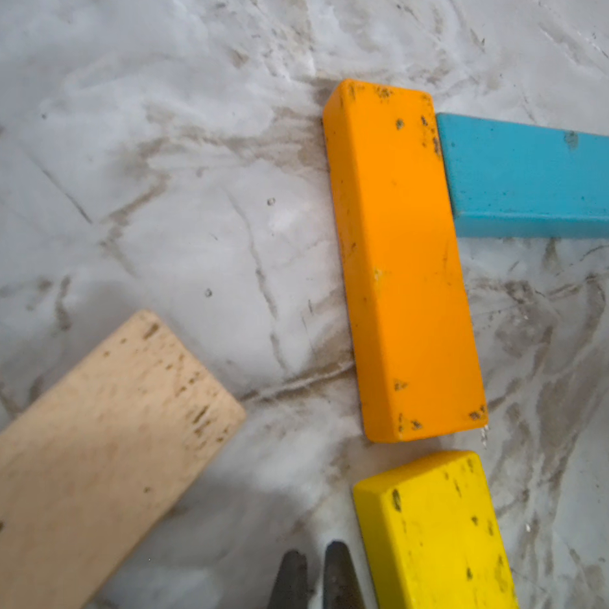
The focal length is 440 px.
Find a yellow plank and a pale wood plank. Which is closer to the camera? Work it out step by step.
Yellow plank: pixel (447, 581), depth ≈ 9.6 cm
Pale wood plank: pixel (6, 528), depth ≈ 7.0 cm
Depths: 7.0 < 9.6
Closer: pale wood plank
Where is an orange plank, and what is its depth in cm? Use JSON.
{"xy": [401, 257], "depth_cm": 10.9}
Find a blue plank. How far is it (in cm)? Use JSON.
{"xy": [547, 180], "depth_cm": 13.3}
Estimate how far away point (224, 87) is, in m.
0.116
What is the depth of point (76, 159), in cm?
9.9
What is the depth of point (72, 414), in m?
0.077
